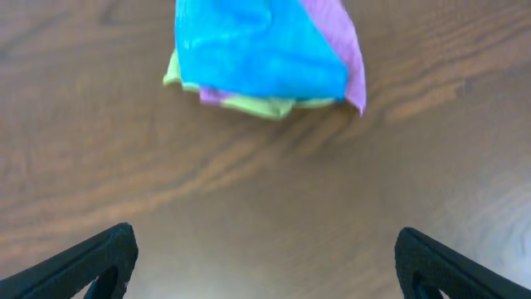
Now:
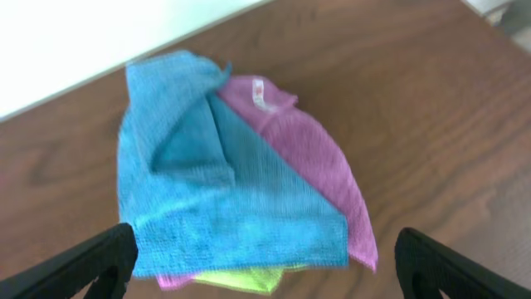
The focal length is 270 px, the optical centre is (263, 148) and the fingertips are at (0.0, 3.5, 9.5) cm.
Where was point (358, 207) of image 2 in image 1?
[357, 65]
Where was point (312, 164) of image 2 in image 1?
[329, 26]
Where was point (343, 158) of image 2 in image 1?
[352, 27]
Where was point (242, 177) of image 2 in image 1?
[277, 21]
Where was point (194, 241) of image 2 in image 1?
[231, 67]
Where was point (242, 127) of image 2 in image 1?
out of view
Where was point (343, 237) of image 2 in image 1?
[343, 82]
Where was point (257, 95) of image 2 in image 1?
out of view
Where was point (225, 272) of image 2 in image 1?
[249, 98]
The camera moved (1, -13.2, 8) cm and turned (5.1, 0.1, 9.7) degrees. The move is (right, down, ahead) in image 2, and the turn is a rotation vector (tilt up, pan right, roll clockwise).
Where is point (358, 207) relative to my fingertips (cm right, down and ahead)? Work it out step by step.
Match in image 1: (357, 65)
Lens distortion: small
Corrected for the turn = (357, 65) rotated by (-5.1, -0.1, -9.7) degrees = (341, 77)
Parallax in y = 77 - 207 = -130 px
Pixels from centre = 77 - 148 = -71 px
Depth = (focal length * move down - pixels from centre * move ahead) / parallax = (270 * (-13.2) - (-71) * 8) / (-130) = (-3564 - (-568)) / (-130) = -2996 / (-130) = 23.0 cm
Right of the camera = (x - centre x) * depth / focal length = (358 - 263) * 23.0 / 270 = 8.1 cm
Down from the camera = (y - centre y) * depth / focal length = (207 - 148) * 23.0 / 270 = 5.0 cm
From the fingertips = (right, down, depth) - fingertips = (8.1, 5.0, 23.0) - (0.0, 3.5, 9.5) = (8.1, 1.5, 13.5) cm
Between the fingers? no
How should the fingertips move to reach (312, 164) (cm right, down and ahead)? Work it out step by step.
Match in image 1: (329, 26)
Lens distortion: small
Corrected for the turn = (329, 26) rotated by (-5.1, -0.1, -9.7) degrees = (307, 45)
Parallax in y = 45 - 164 = -119 px
Pixels from centre = 45 - 148 = -103 px
Depth = (focal length * move down - pixels from centre * move ahead) / parallax = (270 * (-13.2) - (-103) * 8) / (-119) = (-3564 - (-824)) / (-119) = -2740 / (-119) = 23.0 cm
Right of the camera = (x - centre x) * depth / focal length = (312 - 263) * 23.0 / 270 = 4.2 cm
Down from the camera = (y - centre y) * depth / focal length = (164 - 148) * 23.0 / 270 = 1.4 cm
From the fingertips = (right, down, depth) - fingertips = (4.2, 1.4, 23.0) - (0.0, 3.5, 9.5) = (4.2, -2.1, 13.5) cm
Between the fingers? no
